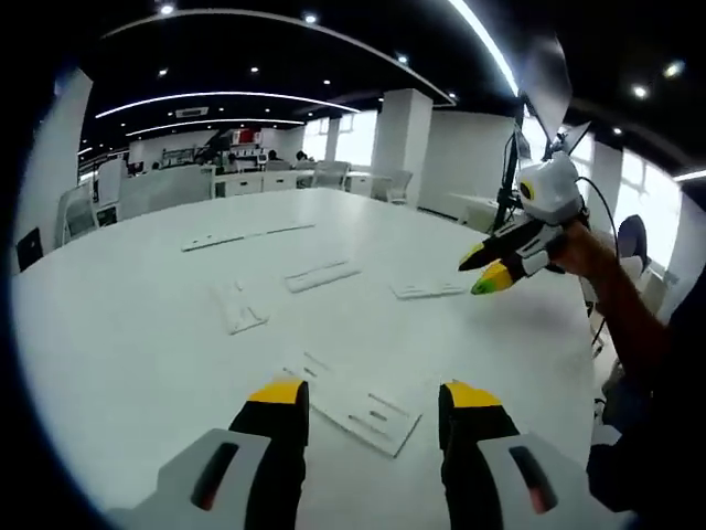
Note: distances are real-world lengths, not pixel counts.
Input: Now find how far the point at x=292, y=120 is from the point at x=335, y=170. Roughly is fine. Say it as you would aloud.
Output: Five hundred four centimetres.
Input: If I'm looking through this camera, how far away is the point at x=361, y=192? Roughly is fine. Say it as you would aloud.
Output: Three hundred four centimetres.
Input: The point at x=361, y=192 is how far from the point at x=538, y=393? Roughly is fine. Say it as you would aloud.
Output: Three hundred fourteen centimetres.
